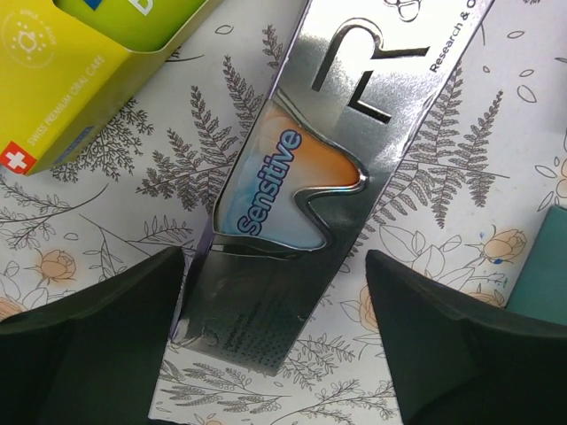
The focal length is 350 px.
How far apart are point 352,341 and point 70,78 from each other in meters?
0.172

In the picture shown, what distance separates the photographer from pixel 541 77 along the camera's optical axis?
13.5 cm

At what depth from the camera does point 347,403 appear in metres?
0.204

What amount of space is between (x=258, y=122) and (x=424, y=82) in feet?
0.162

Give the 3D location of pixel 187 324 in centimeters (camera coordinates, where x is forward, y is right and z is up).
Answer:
(13.3, -3.4, -4.2)

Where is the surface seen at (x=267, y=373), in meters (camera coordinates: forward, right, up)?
(0.144, -0.004, -0.065)

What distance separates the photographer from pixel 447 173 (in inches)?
5.93

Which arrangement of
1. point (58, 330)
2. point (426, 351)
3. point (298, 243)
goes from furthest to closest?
point (298, 243)
point (426, 351)
point (58, 330)

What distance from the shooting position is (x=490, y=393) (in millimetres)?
65

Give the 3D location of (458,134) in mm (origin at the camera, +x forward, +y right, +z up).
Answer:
(144, 76, 34)

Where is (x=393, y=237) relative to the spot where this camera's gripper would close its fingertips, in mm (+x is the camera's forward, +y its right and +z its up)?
(13, 56, 8)

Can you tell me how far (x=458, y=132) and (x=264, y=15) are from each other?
91 mm

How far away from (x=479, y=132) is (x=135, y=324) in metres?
0.149

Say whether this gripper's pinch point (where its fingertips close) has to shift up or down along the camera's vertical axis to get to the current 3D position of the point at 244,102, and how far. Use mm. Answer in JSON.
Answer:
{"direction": "up", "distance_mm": 64}

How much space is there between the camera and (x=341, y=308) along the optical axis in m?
0.179

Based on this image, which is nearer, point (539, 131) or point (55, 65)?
point (55, 65)

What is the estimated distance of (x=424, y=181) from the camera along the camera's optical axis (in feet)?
0.499

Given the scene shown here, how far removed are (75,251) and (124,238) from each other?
0.090 feet

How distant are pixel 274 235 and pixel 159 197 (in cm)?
6.9

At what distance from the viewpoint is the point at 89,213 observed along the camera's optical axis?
16.3 cm

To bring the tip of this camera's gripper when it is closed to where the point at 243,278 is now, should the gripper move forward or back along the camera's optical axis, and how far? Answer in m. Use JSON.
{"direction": "back", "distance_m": 0.026}

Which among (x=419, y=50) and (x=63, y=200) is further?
(x=63, y=200)

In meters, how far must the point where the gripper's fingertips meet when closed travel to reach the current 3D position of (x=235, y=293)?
0.029

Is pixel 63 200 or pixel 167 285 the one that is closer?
pixel 167 285

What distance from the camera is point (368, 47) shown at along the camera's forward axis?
0.096 m

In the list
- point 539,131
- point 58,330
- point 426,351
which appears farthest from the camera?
point 539,131

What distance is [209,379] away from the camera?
0.656 feet
